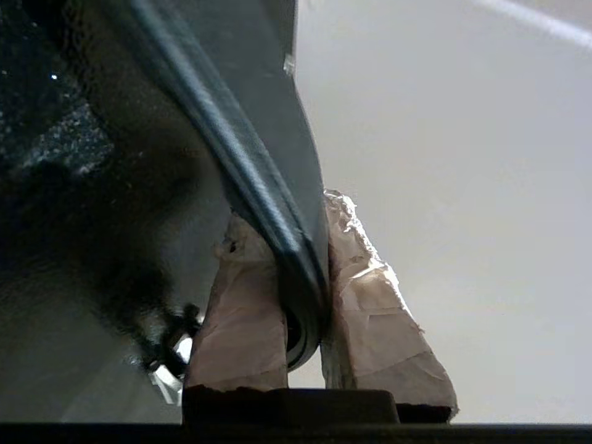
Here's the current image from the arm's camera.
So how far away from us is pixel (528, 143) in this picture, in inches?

around 13.9 in

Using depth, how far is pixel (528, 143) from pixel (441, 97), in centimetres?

around 8.2 cm

